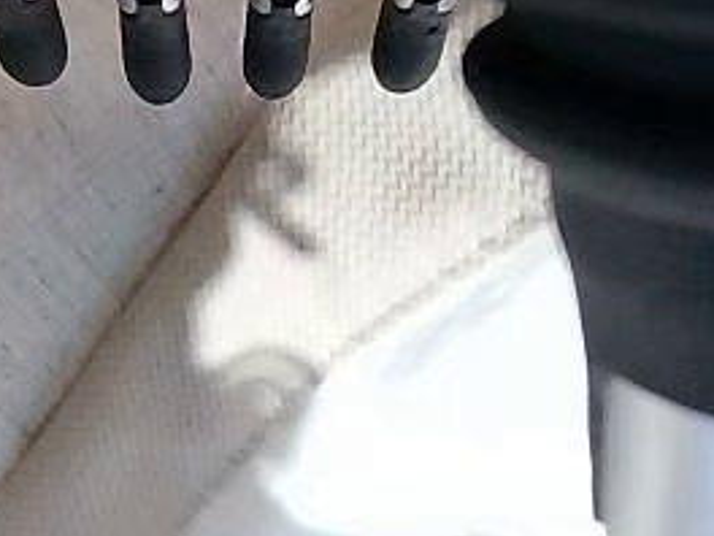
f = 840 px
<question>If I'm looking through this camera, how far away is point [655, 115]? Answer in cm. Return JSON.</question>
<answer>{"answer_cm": 6.9}</answer>
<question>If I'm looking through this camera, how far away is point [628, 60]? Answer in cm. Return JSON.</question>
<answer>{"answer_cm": 6.8}</answer>
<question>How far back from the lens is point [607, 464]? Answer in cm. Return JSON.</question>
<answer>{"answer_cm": 10.0}</answer>
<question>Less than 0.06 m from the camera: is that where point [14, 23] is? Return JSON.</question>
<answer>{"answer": false}</answer>
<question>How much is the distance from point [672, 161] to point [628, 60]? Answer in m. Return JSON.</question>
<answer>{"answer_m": 0.008}</answer>
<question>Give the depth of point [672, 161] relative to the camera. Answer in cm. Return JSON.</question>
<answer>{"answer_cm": 6.9}</answer>
